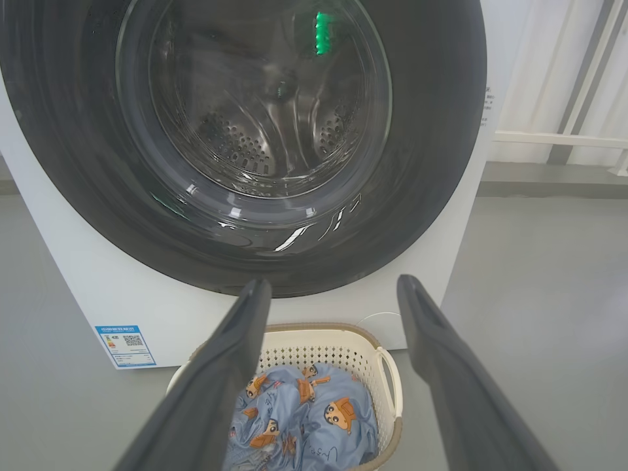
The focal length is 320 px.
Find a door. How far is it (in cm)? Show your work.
Location: (440, 130)
Opposite edges: (31, 148), (472, 148)
Apparent size = 472 - 31 = 441 px
True size ~ 48.9 cm
Distance from the camera = focal length * true size / apparent size = 320 * 48.9 / 441 = 35.5 cm
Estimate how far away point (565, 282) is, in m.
0.921
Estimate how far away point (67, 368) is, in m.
0.596
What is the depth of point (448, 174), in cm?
39.4
